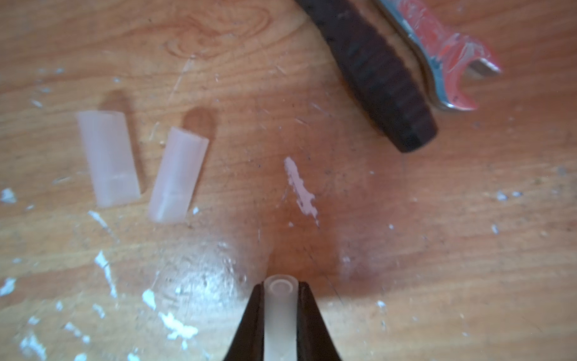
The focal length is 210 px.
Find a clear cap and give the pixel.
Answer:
(281, 317)

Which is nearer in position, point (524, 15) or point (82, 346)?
point (524, 15)

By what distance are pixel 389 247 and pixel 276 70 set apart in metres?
0.09

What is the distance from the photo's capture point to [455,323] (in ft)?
0.36

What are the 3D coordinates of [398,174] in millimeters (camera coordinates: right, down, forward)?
(49, -3, 97)

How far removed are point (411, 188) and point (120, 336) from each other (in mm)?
160

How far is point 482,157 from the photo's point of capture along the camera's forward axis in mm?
96

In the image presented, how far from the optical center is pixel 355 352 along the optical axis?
0.11m

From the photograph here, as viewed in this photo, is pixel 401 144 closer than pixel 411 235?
Yes

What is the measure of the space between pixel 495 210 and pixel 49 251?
0.697 feet

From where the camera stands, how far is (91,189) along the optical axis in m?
0.10

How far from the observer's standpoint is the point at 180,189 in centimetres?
9.0

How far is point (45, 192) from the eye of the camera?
9.6 centimetres

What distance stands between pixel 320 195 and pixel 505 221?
85mm

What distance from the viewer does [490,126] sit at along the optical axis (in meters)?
0.09

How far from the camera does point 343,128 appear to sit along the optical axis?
9.3 centimetres

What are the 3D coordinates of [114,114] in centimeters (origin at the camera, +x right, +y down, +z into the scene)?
(-7.2, -2.5, 8.4)
